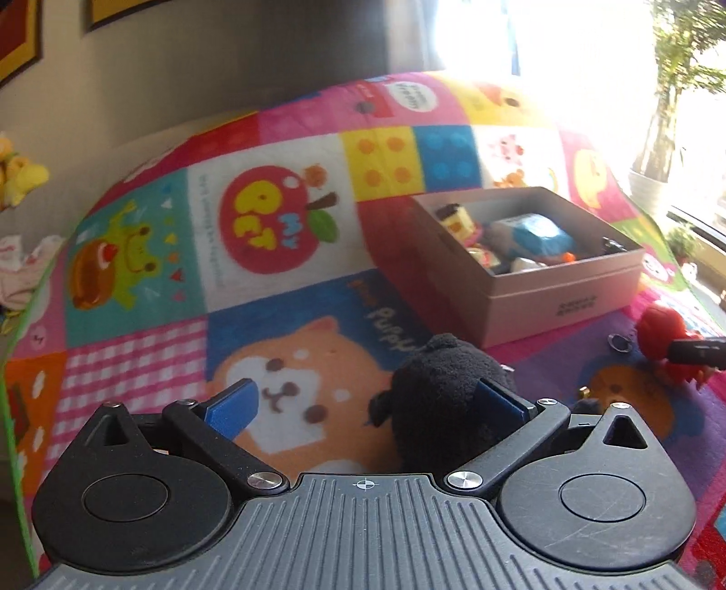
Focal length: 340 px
Looking at this photo, is the spot at pixel (508,473) or the spot at pixel (249,321) farther from where the picture was taken?
[a] the spot at pixel (249,321)
[b] the spot at pixel (508,473)
[a] the spot at pixel (249,321)
Depth to the spot at pixel (168,415), please.
[a] 6 in
[b] 10 in
[c] 3 in
[c] 3 in
Out of the spot at pixel (263,73) and the spot at pixel (502,102), which one is the farther away?
[a] the spot at pixel (263,73)
[b] the spot at pixel (502,102)
[a] the spot at pixel (263,73)
Seen from the camera, which is farther off, the spot at pixel (184,460) or the spot at pixel (243,203)?
[a] the spot at pixel (184,460)
[b] the spot at pixel (243,203)
[b] the spot at pixel (243,203)
